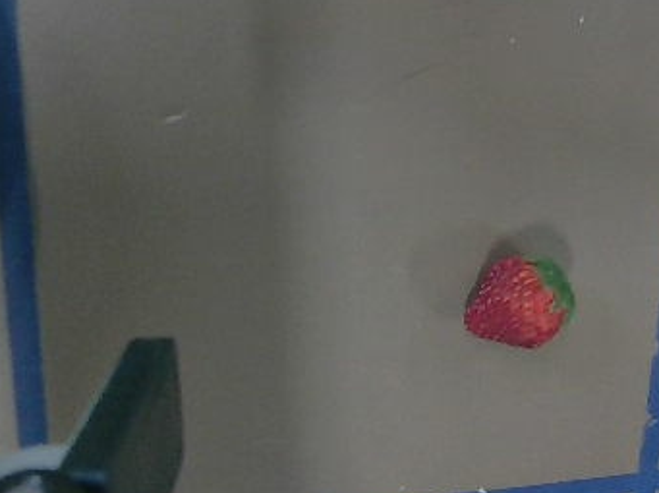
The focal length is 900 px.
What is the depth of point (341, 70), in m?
0.30
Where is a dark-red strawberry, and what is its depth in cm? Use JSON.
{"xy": [518, 306], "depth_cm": 30.8}
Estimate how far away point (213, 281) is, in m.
0.31
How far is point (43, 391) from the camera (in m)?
0.31
